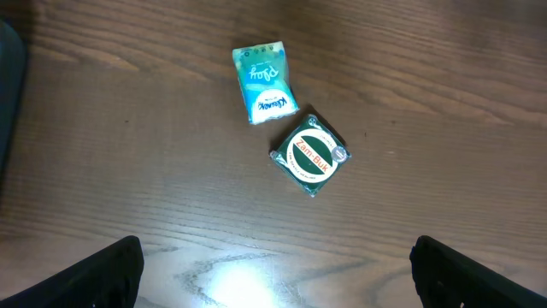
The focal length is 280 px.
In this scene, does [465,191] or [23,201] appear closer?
[23,201]

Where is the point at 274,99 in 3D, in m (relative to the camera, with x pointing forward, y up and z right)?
(0.277, 0.055, -0.002)

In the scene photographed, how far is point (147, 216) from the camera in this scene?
293 millimetres

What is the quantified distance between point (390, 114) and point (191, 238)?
0.871ft

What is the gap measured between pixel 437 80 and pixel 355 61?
0.105 m

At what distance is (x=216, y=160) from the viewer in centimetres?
30.2

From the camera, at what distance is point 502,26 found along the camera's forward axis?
1.130 feet

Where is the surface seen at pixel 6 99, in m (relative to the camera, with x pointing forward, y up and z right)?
(0.256, 0.051, -0.252)

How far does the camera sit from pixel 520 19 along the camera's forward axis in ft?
1.141

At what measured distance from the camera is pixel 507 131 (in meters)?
0.346

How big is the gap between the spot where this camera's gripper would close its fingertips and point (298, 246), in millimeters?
231

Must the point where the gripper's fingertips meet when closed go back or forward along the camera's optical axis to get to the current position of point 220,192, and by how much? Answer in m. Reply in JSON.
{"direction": "forward", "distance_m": 0.207}

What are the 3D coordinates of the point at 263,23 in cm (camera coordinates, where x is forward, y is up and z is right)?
(30.7, 14.6, -1.4)

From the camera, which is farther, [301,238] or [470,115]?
[470,115]

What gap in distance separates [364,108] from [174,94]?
213mm

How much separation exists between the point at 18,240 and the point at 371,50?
1.406ft

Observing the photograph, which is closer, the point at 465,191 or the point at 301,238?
the point at 301,238

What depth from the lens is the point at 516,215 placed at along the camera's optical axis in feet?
1.142

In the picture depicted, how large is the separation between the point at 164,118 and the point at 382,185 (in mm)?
257

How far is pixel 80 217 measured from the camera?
11.22 inches

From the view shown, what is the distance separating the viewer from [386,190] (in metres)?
0.326

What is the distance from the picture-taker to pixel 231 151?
0.304 meters

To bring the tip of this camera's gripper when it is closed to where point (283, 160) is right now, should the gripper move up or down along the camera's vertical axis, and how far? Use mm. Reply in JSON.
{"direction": "up", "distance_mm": 28}

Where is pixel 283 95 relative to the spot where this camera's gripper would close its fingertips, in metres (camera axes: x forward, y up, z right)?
(0.181, 0.093, 0.008)

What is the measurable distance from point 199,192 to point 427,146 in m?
0.272
